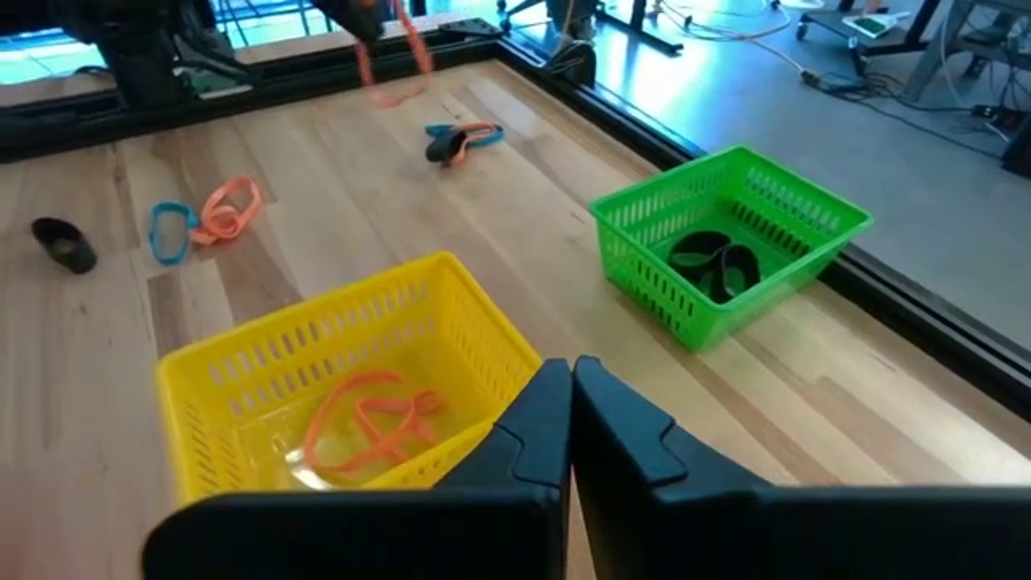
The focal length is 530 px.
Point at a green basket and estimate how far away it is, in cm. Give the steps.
Location: (732, 194)
Edges: (624, 291), (801, 179)
Size in pixels = √((801 − 624)² + (291 − 179)²) = 209 px
Real size ≈ 15.0 cm
Depth = focal length × real size / size in pixels = 530 × 15.0 / 209 = 38.0 cm
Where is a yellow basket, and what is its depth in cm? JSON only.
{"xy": [413, 323], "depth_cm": 30.6}
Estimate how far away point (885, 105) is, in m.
2.563
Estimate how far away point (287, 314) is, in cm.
26.1
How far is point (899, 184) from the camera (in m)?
2.057
